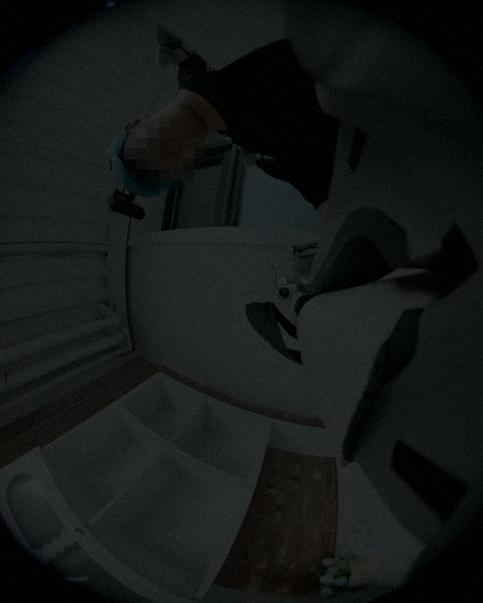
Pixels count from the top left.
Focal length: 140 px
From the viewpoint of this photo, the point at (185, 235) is 84.5 cm away.
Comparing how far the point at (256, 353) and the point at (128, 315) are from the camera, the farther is the point at (128, 315).
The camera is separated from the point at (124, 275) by 110.0 cm.
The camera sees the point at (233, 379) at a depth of 91.8 cm.
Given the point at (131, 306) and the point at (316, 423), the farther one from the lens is the point at (131, 306).
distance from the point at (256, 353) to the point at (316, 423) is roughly 67.1 cm
